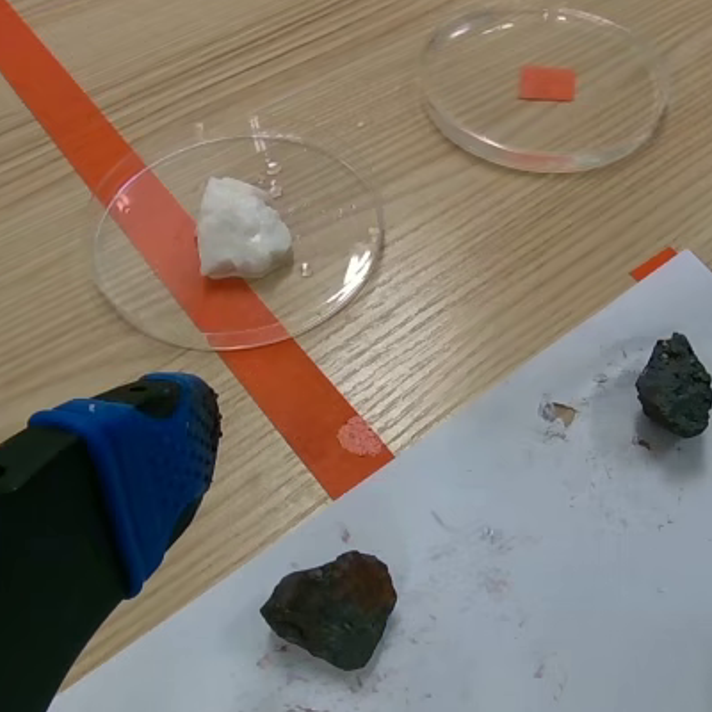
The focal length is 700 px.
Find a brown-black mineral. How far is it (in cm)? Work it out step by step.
Position in the image: (331, 609)
Endpoints: (286, 575), (385, 628)
Size in pixels = √((385 - 286)² + (628 - 575)²) = 112 px
True size ≈ 2.5 cm
Distance from the camera = focal length · true size / size in pixels = 700 · 2.5 / 112 = 15.6 cm
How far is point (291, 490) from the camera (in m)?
0.18
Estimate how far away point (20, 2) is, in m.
0.28
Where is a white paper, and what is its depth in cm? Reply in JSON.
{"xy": [572, 679], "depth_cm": 15.8}
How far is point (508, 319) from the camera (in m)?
0.21
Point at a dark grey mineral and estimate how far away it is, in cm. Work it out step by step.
Position in the image: (675, 387)
Endpoints: (652, 353), (699, 433)
Size in pixels = √((699 - 652)² + (433 - 353)²) = 93 px
True size ≈ 2.4 cm
Distance from the camera = focal length · true size / size in pixels = 700 · 2.4 / 93 = 18.1 cm
